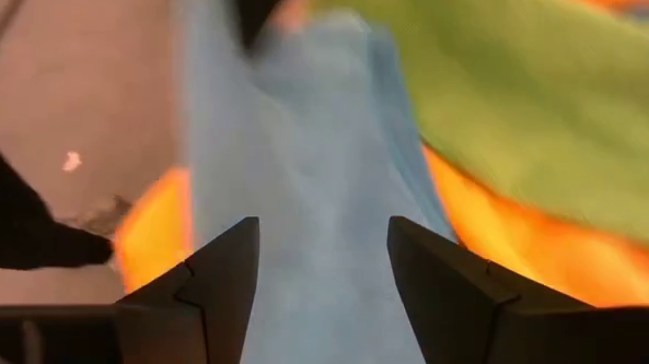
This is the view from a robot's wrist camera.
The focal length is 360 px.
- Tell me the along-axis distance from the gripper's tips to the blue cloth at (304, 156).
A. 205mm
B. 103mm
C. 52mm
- B
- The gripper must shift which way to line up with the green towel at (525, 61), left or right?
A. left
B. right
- B
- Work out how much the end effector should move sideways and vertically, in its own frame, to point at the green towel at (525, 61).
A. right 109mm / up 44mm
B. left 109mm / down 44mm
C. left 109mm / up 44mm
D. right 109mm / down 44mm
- A
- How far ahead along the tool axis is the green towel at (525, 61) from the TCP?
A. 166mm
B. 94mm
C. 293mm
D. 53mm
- B
